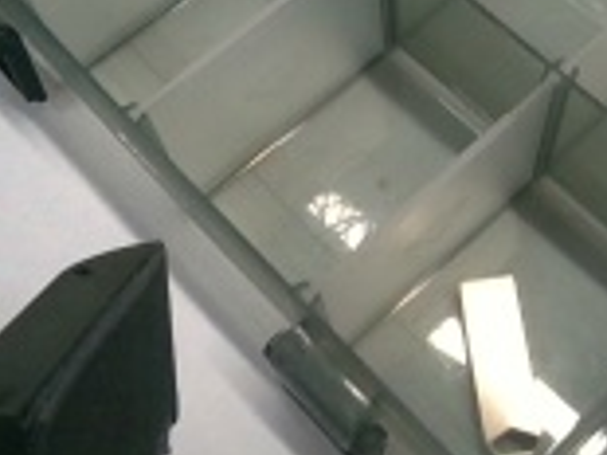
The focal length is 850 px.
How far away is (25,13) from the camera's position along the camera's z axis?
6.90 inches

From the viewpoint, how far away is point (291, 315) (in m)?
0.145

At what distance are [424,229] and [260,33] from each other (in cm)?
4.9

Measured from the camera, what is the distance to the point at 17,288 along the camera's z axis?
0.196 metres

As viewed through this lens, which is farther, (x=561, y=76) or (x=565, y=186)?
(x=565, y=186)

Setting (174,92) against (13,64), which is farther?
(13,64)

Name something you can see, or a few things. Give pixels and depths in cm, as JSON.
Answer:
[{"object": "small white strip", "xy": [503, 370], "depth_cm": 16.9}]

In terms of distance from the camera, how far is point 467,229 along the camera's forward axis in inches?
7.07

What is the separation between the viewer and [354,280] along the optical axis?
0.151 meters

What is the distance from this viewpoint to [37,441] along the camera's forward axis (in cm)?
6.6

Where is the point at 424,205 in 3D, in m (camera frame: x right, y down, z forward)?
(0.021, -0.004, 0.147)

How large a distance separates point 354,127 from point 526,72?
0.049 m

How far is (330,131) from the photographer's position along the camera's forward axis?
0.654 feet

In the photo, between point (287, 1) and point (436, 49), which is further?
point (436, 49)

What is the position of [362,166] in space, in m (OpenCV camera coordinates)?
(0.014, -0.014, 0.195)

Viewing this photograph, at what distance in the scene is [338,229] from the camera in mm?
190

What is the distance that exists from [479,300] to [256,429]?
53 millimetres
